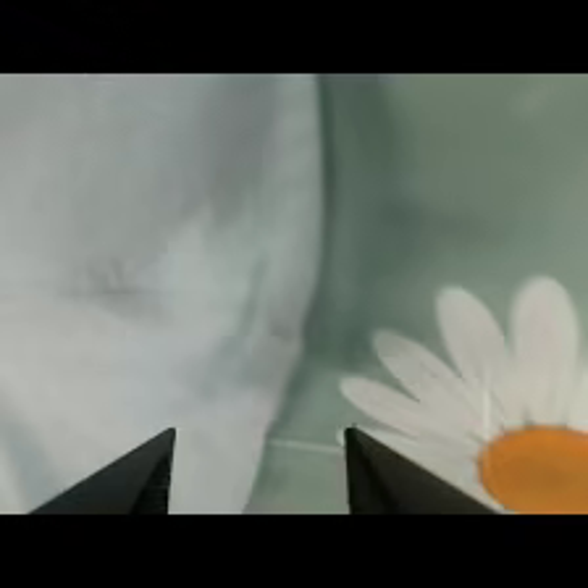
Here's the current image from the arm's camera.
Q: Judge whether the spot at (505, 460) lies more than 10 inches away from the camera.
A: Nope.
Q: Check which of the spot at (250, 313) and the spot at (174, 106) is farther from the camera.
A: The spot at (250, 313).
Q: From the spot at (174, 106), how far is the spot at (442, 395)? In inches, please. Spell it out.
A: Four inches.
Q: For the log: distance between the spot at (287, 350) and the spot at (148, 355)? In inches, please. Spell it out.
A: Two inches.
